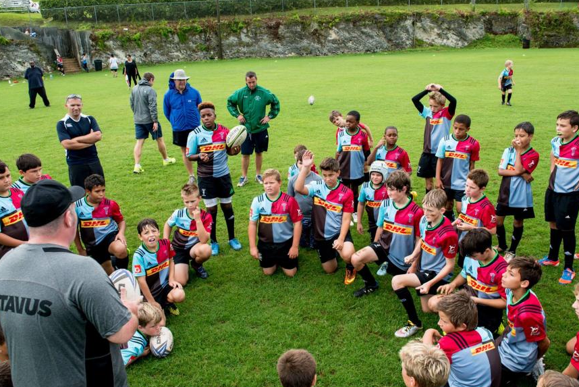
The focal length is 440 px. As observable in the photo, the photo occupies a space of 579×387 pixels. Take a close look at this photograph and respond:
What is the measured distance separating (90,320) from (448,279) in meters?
4.22

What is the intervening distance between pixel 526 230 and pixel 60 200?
23.7 ft

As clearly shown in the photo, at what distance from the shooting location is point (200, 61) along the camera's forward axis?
133 feet

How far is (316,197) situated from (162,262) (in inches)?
94.4

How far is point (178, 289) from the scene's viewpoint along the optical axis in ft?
18.6

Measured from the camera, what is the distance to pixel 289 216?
21.4ft

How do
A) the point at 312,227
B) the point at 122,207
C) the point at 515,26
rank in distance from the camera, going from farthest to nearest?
the point at 515,26 → the point at 122,207 → the point at 312,227

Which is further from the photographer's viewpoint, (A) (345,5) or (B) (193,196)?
(A) (345,5)

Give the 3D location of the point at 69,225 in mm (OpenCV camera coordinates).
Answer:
(-1342, 198, 2670)

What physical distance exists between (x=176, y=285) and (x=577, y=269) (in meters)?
5.56

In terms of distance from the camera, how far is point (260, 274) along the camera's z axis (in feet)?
21.4

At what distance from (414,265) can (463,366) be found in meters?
1.93

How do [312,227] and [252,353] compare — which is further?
[312,227]

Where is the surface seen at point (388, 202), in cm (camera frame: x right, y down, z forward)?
(139, 12, 613)

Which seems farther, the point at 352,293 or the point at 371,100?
the point at 371,100

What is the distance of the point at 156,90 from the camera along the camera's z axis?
77.1ft

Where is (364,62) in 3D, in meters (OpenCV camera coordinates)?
(5.91, -10.37, 34.53)

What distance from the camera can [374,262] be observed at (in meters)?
6.41

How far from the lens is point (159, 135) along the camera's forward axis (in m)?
11.2

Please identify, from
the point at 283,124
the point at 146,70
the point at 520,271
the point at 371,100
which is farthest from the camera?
the point at 146,70

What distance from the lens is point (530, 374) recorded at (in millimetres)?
4316

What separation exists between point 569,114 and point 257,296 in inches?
194

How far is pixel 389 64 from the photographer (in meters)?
32.1
